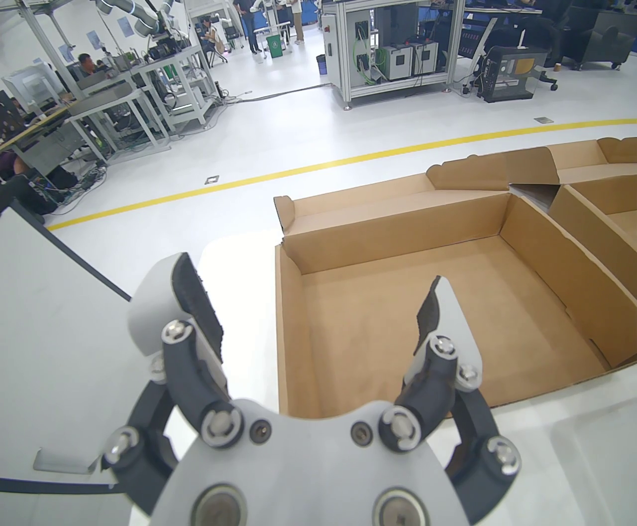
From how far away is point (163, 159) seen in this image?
8.945 feet

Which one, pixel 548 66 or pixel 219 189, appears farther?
pixel 548 66

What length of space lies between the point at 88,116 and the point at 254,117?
2119mm

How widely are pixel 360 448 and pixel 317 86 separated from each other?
434.3 cm

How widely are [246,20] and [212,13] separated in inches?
28.99

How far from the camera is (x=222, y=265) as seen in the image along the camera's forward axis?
1.291ft

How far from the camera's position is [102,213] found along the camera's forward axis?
2.107m

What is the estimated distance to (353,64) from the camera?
7.919ft

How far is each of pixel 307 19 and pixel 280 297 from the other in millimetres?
7754

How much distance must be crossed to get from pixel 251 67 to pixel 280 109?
2.893 metres

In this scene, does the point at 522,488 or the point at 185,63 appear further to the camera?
the point at 185,63

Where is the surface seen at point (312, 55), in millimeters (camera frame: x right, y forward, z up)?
(41, 4464, 4111)

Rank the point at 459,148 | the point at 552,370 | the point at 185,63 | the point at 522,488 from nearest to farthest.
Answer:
1. the point at 522,488
2. the point at 552,370
3. the point at 459,148
4. the point at 185,63

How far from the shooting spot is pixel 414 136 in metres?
2.066

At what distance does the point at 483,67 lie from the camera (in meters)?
2.190

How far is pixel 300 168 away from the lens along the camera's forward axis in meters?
2.020

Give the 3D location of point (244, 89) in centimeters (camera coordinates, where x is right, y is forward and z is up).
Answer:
(-117.1, 406.3, 309.6)

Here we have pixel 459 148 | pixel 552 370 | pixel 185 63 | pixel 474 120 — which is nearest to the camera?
pixel 552 370

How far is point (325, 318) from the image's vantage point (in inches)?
11.62

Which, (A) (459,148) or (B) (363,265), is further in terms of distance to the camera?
(A) (459,148)

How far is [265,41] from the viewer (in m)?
5.351

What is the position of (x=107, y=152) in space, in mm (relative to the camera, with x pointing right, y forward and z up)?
(-2847, 3150, 1584)

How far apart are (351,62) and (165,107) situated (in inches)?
97.71
